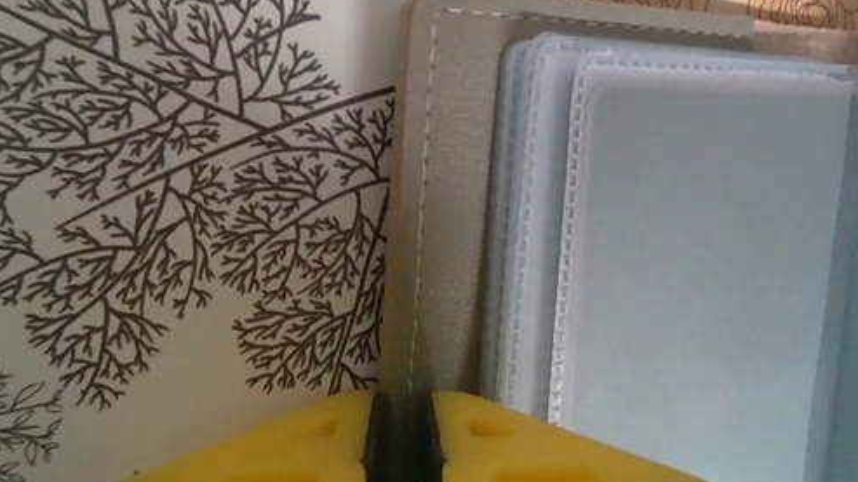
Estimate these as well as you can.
Along the approach direction, how far is the card holder @ (446, 192) past the fingertips? Answer in inches. -> approx. 0.6 in
Per the end effector's camera, does it need to go up or down to point at the card holder @ (446, 192)? -> up
Sideways distance, fingertips to the card holder @ (446, 192)? Answer in inches. -> 0.2 in right
